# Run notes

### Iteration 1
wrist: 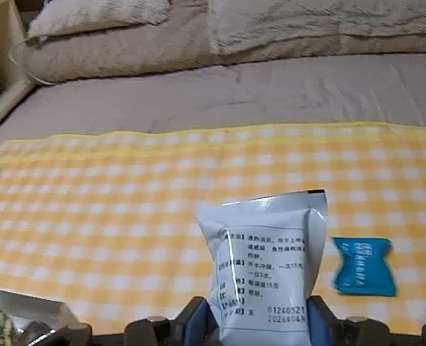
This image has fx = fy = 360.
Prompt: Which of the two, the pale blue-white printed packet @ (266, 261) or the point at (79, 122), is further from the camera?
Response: the point at (79, 122)

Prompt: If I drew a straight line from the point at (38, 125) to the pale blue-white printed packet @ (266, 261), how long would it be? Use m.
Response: 0.738m


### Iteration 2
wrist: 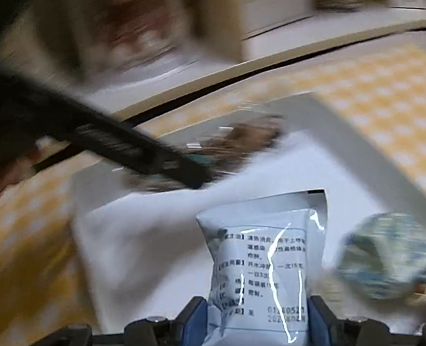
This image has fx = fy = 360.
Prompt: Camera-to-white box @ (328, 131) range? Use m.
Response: 0.372m

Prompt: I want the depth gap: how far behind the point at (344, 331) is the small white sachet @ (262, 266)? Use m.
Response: 0.038m

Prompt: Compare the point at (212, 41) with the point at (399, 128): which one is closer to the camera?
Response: the point at (399, 128)

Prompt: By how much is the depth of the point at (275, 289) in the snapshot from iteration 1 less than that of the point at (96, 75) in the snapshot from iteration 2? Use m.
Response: 0.391m

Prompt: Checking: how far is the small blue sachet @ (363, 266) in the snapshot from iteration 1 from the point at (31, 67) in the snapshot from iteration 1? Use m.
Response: 0.943m

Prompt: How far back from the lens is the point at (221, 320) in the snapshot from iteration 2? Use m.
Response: 0.118m

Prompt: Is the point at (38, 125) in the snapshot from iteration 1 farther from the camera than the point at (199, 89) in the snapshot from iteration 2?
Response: yes

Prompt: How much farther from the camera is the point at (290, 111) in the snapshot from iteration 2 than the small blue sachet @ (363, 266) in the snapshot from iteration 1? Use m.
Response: 0.078m

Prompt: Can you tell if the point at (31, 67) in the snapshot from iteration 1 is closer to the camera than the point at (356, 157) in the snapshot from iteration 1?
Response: no

